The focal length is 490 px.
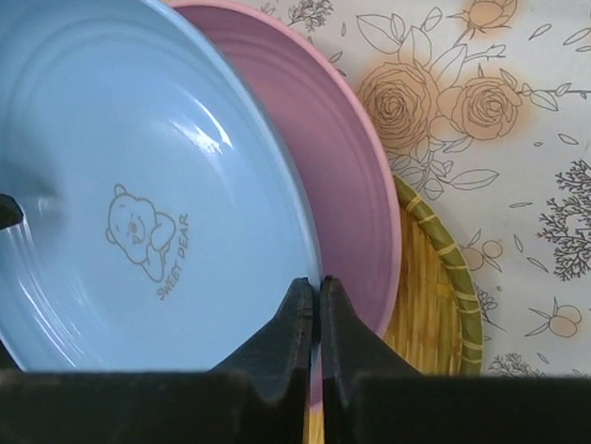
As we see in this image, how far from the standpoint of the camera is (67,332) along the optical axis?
23.8 centimetres

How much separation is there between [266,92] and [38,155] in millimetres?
105

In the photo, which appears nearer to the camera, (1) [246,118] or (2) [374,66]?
(1) [246,118]

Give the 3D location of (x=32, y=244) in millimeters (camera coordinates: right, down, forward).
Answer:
(-126, 11, 240)

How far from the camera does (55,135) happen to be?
21.3 cm

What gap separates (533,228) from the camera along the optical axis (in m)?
0.199

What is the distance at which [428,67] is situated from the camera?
209 mm

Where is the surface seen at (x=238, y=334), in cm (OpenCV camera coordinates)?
(-2.2, 4.3, 18.7)

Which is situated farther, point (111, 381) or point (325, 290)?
point (325, 290)

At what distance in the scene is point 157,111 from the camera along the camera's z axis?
0.592ft

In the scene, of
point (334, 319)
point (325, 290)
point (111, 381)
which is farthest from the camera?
point (325, 290)

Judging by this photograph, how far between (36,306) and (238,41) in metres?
0.160

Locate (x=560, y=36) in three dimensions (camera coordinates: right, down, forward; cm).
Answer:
(10.2, -7.1, 18.0)

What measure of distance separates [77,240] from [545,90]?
0.695 ft

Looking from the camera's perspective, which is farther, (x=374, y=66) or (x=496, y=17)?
(x=374, y=66)

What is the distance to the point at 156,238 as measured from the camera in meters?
0.201

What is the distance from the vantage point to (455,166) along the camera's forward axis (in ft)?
0.694

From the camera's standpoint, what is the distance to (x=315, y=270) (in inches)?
5.40

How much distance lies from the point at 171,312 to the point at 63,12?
120 mm

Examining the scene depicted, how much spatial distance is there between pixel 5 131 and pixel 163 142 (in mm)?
88

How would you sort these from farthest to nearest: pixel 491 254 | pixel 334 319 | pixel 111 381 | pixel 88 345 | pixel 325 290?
1. pixel 88 345
2. pixel 491 254
3. pixel 325 290
4. pixel 334 319
5. pixel 111 381

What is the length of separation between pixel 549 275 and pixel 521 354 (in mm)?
40

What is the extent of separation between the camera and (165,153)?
186 millimetres
